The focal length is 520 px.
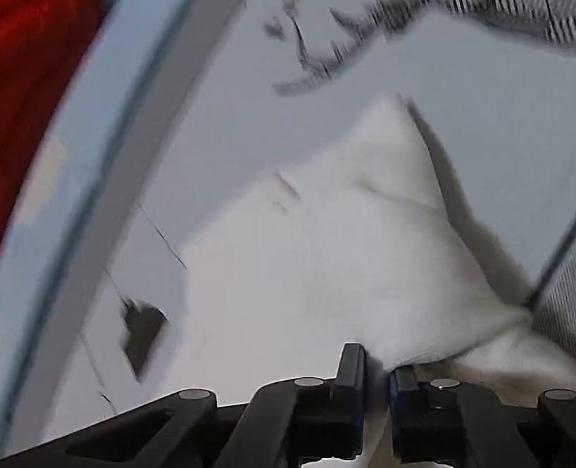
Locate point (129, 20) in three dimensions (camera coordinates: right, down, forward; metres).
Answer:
(-0.184, -0.235, 0.539)

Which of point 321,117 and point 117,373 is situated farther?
point 117,373

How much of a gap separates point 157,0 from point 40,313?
357mm

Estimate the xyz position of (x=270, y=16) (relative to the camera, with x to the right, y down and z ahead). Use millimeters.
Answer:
(-17, -163, 374)

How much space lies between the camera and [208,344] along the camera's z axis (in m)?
0.32

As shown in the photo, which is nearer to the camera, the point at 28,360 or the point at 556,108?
the point at 556,108

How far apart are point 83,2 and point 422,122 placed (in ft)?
1.82

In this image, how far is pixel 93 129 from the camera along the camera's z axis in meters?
0.53

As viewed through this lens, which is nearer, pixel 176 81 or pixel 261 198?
pixel 261 198

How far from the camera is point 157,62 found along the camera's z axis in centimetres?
49.1

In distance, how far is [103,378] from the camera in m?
0.41

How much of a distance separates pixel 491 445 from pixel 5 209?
0.72 metres

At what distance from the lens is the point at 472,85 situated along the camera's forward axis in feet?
0.77

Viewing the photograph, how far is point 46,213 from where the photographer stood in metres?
0.56

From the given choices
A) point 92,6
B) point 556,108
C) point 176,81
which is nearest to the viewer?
point 556,108

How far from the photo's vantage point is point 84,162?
1.701 feet

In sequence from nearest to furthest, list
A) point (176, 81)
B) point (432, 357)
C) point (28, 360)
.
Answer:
point (432, 357) → point (176, 81) → point (28, 360)

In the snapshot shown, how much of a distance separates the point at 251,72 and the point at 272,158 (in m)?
0.09

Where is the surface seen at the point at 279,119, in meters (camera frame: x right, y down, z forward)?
(-0.007, -0.072, 0.329)

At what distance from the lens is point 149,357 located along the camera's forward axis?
1.203ft

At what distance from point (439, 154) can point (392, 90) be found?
0.173ft

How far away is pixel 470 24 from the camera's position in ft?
0.80

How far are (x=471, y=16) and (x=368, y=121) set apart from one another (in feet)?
0.26
